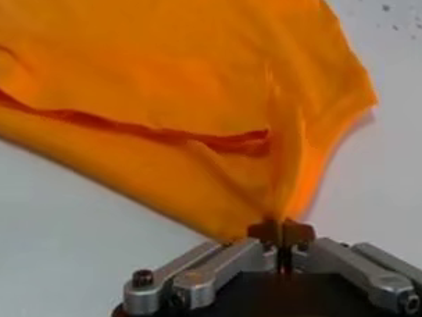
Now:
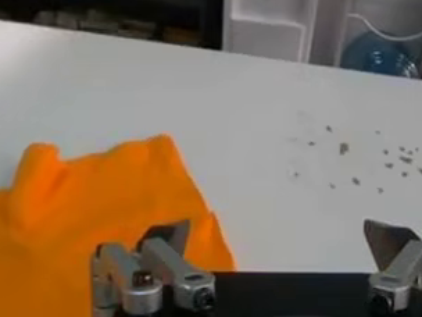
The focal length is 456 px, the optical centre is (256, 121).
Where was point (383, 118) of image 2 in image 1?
[416, 1]
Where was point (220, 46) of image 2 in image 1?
out of view
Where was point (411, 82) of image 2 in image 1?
out of view
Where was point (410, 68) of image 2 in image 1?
hidden
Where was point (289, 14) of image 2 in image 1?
out of view
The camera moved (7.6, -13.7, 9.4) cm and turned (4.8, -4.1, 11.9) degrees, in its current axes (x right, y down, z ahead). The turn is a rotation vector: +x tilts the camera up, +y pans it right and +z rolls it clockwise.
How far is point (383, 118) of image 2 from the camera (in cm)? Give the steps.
In image 1: (416, 1)
Lens distortion: small
Without the rotation = (416, 1) rotated by (-4.8, 4.1, -11.9) degrees = (425, 5)
Shift in y = 5 - 118 = -113 px
Pixels from centre = 5 - 121 = -116 px
Depth = (focal length · move down - pixels from centre · move ahead) / shift = (456 · (-13.7) - (-116) · 9.4) / (-113) = (-6247.2 - (-1090.4)) / (-113) = -5156.8 / (-113) = 45.6 cm
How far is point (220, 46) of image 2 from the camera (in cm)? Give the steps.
In image 1: out of view, so can't triangulate
Estimated depth ≈ 161.8 cm
